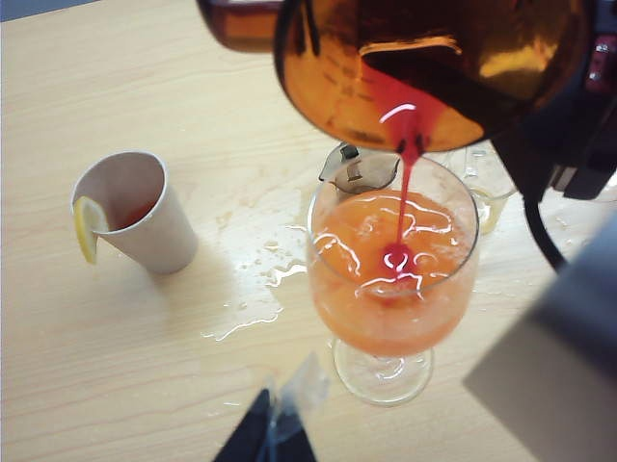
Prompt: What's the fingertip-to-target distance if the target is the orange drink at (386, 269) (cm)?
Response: 10.5

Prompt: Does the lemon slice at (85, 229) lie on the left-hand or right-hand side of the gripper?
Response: left

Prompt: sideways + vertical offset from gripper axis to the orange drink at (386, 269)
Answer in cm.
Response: right 3.8; down 2.7

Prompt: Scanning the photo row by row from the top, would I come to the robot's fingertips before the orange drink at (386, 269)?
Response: no

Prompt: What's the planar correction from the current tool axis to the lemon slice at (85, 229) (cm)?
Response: left 14.7; down 6.1

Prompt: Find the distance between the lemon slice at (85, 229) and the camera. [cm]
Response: 29.3

